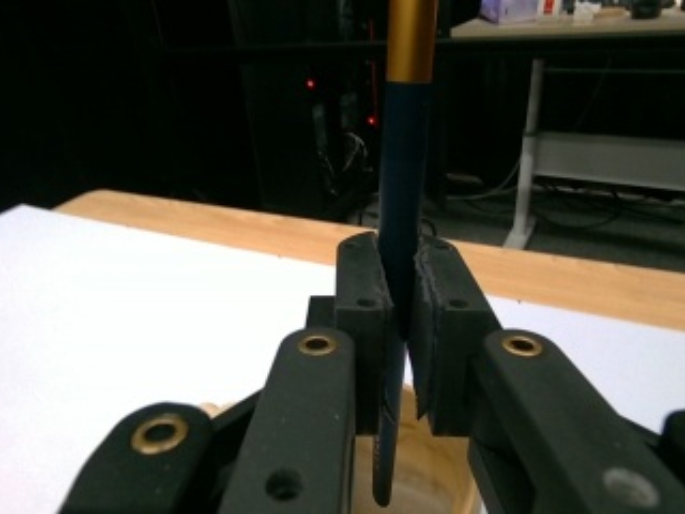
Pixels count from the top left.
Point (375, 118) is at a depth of 79.1 in.
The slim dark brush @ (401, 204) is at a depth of 3.2 in.
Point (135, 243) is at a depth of 18.3 in.
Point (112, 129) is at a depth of 54.6 in.
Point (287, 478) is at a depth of 1.8 in.
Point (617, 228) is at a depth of 65.1 in.
